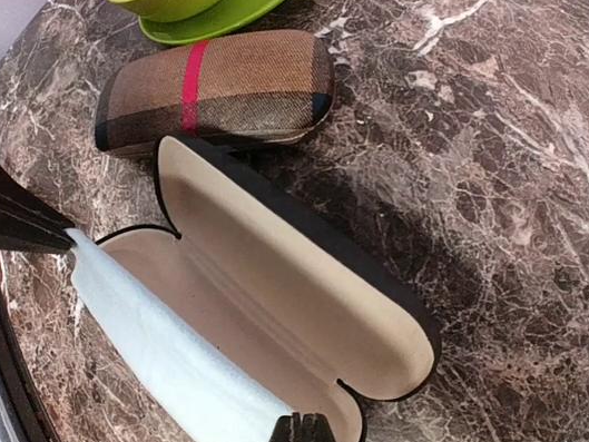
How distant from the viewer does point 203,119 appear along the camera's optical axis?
0.603 ft

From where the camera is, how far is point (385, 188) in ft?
0.579

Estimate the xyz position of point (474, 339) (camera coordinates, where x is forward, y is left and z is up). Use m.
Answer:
(0.146, -0.078, -0.050)

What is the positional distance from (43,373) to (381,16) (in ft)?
1.091

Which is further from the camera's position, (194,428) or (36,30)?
(36,30)

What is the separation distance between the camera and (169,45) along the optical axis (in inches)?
9.92

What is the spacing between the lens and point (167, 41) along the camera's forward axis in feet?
0.759

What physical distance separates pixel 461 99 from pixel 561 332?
12.1cm

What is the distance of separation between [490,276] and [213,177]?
4.97 inches

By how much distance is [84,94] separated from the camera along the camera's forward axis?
0.281m

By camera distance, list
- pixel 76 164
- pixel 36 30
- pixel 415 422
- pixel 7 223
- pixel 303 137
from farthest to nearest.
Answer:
pixel 36 30, pixel 76 164, pixel 303 137, pixel 415 422, pixel 7 223

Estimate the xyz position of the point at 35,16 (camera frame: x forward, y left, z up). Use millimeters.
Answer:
(391, 357, 285)

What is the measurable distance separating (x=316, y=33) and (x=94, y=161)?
7.02 inches

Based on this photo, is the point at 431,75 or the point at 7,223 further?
the point at 431,75

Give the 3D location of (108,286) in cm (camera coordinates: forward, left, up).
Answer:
(12.5, 6.7, -2.3)

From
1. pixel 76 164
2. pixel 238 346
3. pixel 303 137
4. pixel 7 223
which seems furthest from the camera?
pixel 76 164

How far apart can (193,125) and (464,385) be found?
17.8cm

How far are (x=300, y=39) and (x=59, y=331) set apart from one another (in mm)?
242

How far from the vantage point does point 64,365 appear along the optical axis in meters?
0.218

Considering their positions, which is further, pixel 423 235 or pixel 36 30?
pixel 36 30

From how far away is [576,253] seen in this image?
0.139m

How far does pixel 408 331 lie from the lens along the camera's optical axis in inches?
4.57

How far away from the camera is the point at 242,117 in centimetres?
17.7
